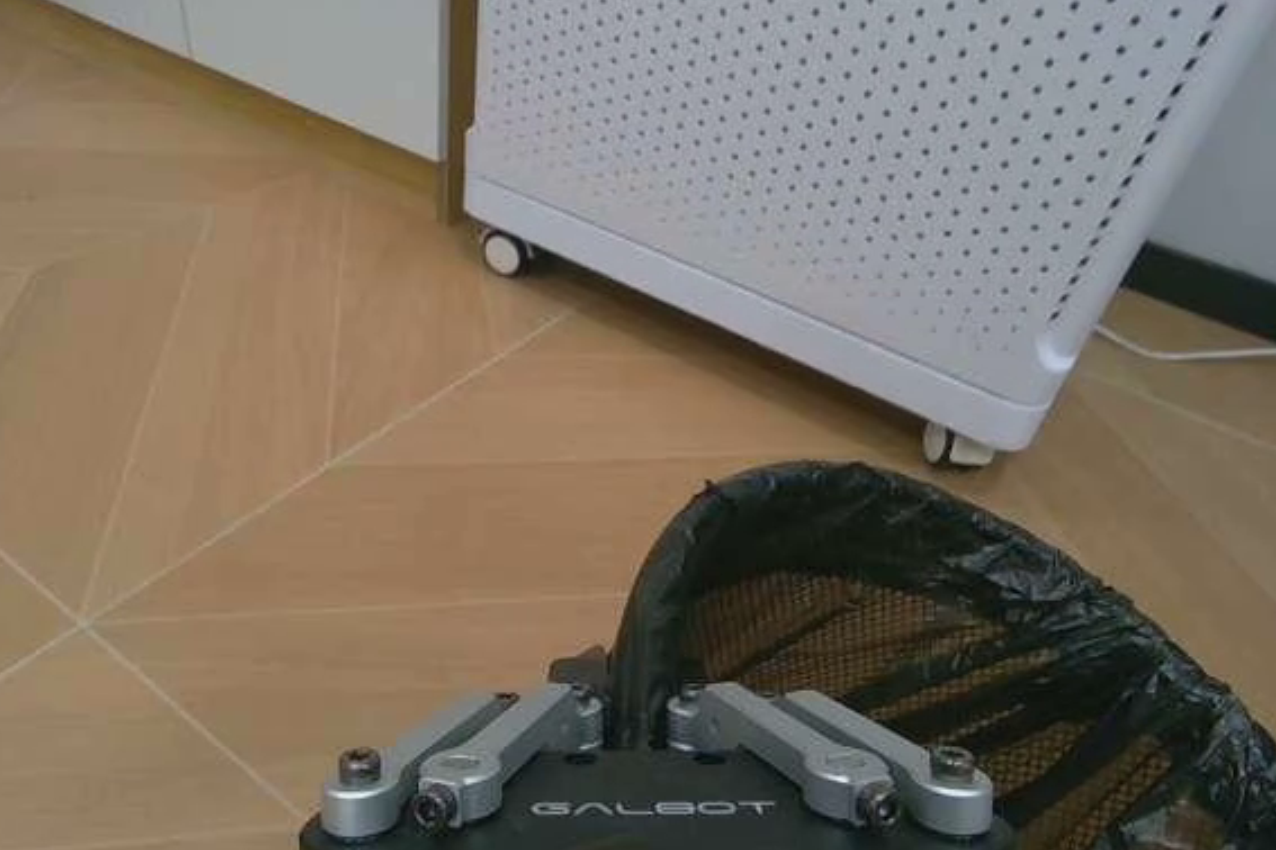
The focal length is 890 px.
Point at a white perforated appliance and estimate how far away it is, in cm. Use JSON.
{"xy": [887, 149], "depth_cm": 61.8}
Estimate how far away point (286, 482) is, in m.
0.65
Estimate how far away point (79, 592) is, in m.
0.56
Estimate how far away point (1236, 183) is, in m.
0.94
